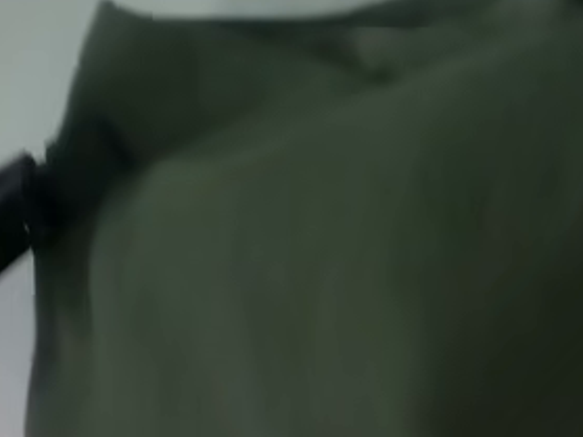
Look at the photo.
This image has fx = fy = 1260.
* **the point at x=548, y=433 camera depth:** 238 millimeters.
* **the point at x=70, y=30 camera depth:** 554 millimeters.
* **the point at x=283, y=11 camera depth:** 413 millimeters.
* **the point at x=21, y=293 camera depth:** 510 millimeters.
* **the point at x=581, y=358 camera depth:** 236 millimeters.
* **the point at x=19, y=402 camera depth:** 483 millimeters.
